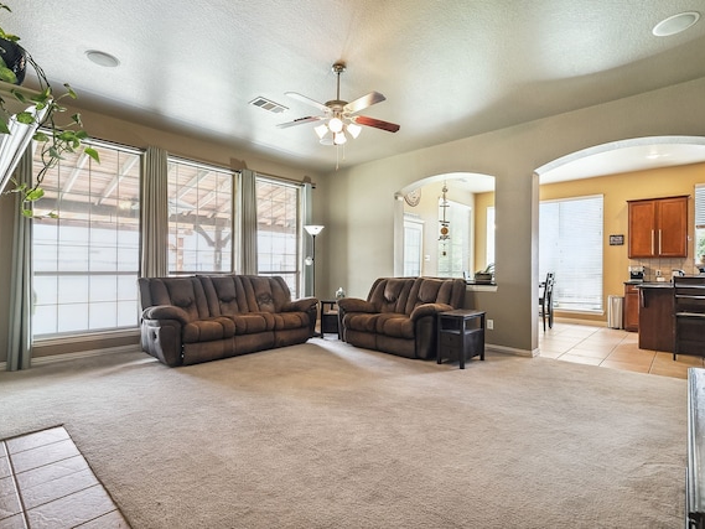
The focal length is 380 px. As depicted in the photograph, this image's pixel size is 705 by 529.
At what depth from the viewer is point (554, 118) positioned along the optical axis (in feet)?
15.3

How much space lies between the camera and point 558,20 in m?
2.87

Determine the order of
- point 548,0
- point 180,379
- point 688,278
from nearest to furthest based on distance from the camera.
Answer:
1. point 548,0
2. point 180,379
3. point 688,278

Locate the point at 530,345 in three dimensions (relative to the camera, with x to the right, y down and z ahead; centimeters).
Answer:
(230, 104, 484)

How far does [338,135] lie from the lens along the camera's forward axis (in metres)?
3.67

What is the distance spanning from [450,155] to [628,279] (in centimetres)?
472

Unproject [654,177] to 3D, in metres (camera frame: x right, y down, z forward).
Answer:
(5.82, -1.67, 7.17)

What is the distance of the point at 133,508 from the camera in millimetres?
1791

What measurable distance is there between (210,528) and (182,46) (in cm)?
355

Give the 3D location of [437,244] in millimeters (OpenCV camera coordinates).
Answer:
(1952, -452, 8592)

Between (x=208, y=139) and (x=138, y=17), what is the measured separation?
9.28ft

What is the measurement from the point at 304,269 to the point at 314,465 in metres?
5.14

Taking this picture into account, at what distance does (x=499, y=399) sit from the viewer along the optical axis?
127 inches

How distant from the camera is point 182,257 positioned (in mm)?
5662

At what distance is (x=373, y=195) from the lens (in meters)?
6.74

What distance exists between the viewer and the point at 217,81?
3916mm

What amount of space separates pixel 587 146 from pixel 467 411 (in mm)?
3468

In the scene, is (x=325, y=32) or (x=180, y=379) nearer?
(x=325, y=32)

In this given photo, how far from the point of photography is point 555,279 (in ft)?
27.3

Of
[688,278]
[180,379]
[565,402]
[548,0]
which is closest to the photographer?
[548,0]

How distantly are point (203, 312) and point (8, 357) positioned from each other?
201 cm

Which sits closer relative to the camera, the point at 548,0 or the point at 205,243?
the point at 548,0

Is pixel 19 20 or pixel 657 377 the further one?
pixel 657 377
